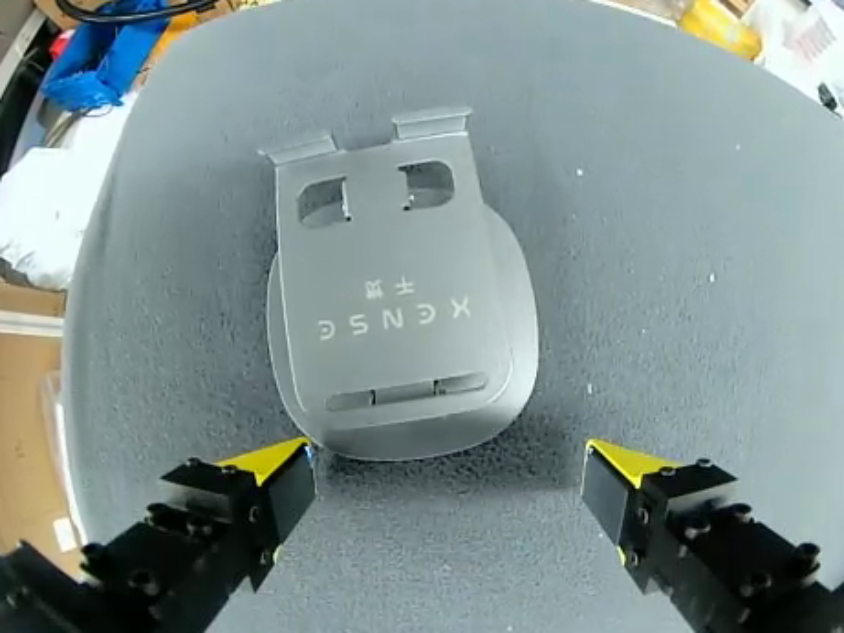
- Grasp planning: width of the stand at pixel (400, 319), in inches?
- It's about 3 in across.
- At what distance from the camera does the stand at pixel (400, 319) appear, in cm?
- Looks like 10 cm.
